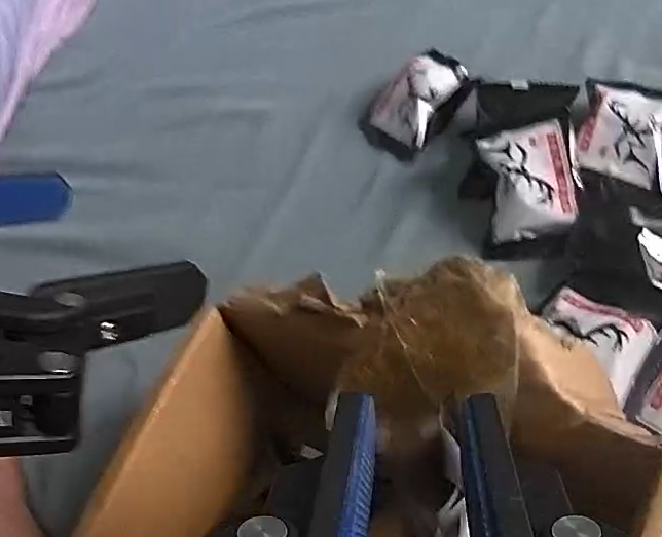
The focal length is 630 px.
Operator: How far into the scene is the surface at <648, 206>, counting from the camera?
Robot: Approximately 271 millimetres.
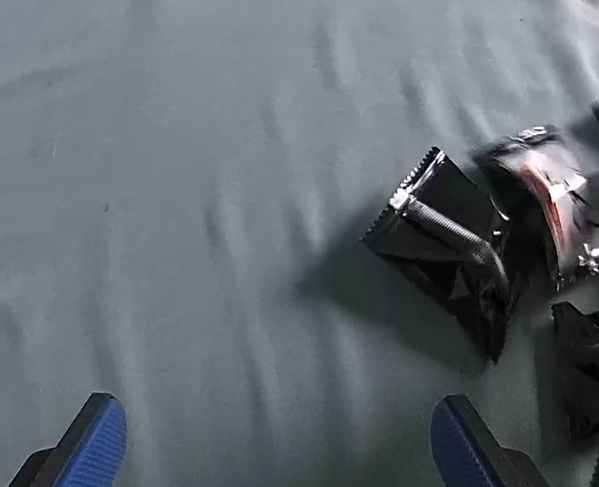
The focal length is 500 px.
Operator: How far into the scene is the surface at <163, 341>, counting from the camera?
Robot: Approximately 186 millimetres.
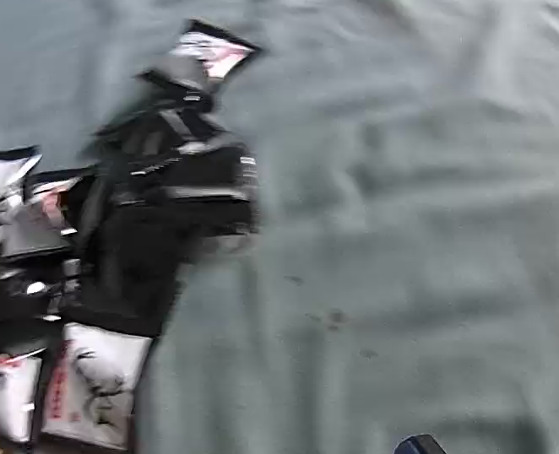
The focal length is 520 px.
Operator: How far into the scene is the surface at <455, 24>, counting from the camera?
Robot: Approximately 344 millimetres.
